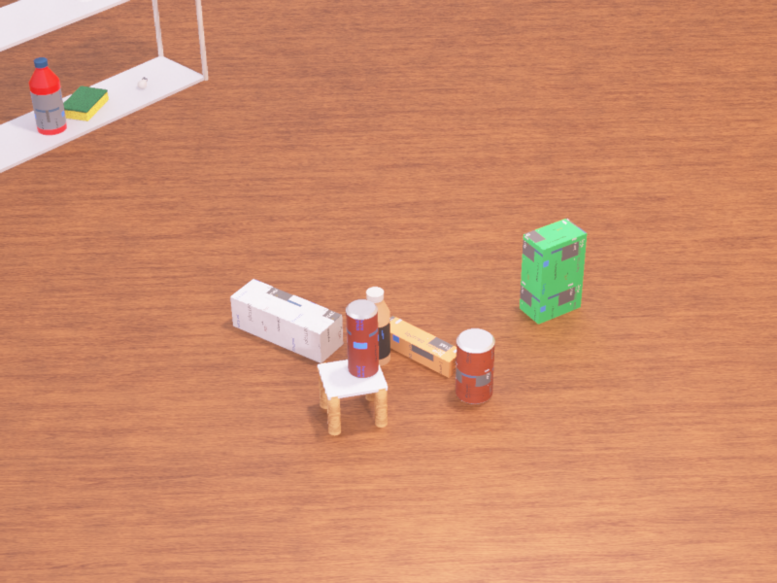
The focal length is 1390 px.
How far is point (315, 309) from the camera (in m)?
2.553
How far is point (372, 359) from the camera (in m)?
2.338
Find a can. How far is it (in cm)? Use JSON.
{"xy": [474, 366], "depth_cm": 238.3}
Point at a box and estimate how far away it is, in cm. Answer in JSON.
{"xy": [552, 270], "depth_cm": 256.4}
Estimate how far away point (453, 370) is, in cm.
249.8
